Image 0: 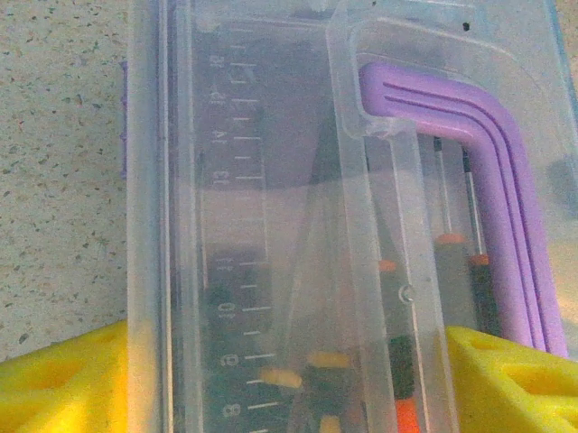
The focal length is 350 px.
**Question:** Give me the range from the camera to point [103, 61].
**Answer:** 20.1 cm

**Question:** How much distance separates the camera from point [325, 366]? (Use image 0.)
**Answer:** 9.3 cm

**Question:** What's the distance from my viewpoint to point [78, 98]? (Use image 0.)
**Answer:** 19.1 cm

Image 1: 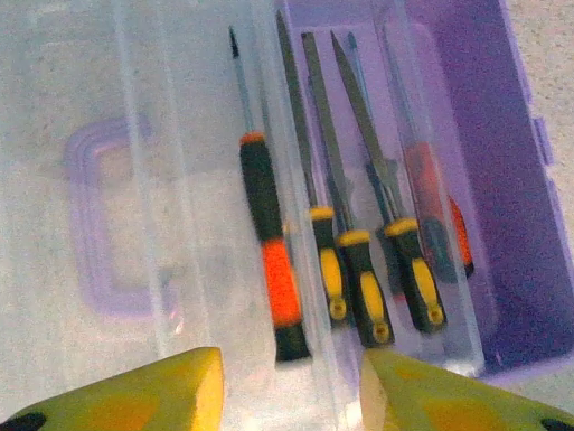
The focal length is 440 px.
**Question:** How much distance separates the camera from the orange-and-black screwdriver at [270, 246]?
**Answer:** 17.7 cm

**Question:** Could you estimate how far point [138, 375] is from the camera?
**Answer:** 7.6 cm

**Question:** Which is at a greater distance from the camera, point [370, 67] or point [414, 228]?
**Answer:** point [370, 67]

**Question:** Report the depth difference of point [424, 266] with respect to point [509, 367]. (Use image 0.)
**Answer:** 3.0 cm

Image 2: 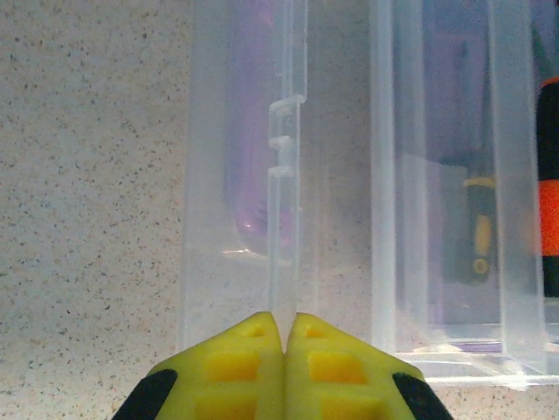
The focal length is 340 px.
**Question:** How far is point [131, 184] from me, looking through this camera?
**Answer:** 26.8 cm

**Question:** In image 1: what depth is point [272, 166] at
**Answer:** 18.5 cm

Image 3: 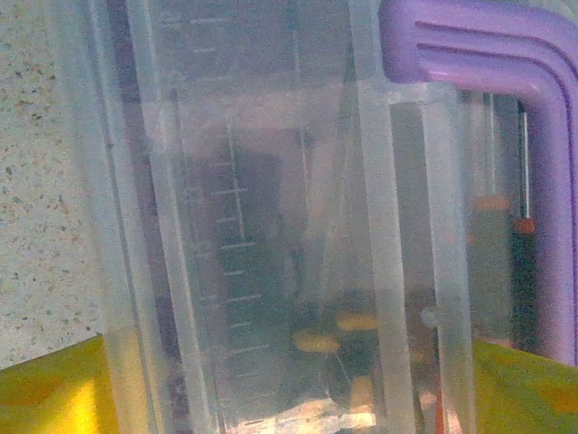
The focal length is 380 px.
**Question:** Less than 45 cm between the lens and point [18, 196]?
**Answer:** yes

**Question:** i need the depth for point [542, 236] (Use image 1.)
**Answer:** 27.5 cm

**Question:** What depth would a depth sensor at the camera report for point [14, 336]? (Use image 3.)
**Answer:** 18.5 cm

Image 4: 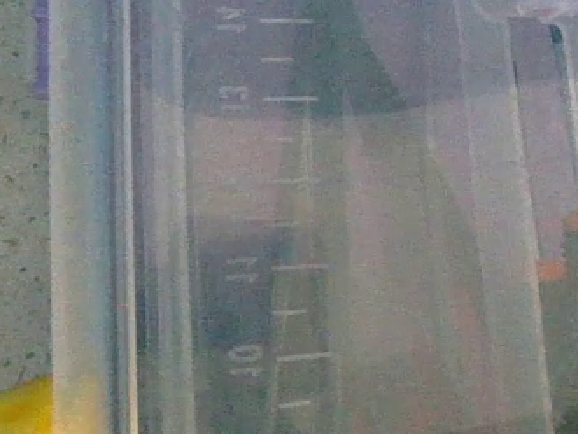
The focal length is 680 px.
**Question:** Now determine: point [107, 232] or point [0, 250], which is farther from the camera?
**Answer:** point [0, 250]

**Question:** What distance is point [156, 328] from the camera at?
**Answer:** 8.0 cm

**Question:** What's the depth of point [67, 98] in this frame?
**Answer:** 8.0 cm

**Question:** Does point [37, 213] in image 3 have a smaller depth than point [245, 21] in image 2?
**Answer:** yes

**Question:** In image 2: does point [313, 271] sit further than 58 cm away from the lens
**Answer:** no

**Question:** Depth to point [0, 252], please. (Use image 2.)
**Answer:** 25.4 cm

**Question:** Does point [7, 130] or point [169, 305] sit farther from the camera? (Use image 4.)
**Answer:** point [7, 130]

